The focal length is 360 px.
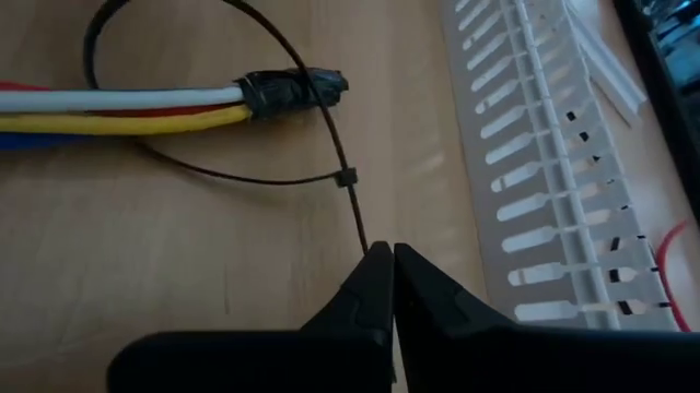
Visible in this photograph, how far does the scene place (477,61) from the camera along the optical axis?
199 millimetres

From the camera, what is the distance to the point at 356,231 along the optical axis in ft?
0.461

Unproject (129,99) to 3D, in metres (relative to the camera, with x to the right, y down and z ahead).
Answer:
(-0.060, -0.027, 0.097)

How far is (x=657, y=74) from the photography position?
1.261 ft

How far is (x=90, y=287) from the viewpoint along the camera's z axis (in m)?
0.092

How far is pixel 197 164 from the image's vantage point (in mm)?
117

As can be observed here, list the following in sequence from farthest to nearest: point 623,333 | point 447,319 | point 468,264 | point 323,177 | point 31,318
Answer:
1. point 468,264
2. point 323,177
3. point 31,318
4. point 447,319
5. point 623,333

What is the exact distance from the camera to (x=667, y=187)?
0.336 m

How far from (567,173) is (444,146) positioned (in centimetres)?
5.9

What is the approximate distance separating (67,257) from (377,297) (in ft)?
0.269

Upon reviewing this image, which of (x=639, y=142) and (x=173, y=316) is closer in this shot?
(x=173, y=316)

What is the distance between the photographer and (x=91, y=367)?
0.087 metres

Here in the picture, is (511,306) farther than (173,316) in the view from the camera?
Yes

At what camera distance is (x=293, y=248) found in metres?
0.125

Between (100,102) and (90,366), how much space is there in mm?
67

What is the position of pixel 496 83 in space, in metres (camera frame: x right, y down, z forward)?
(0.077, -0.060, 0.187)

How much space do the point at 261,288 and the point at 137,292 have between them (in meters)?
0.035
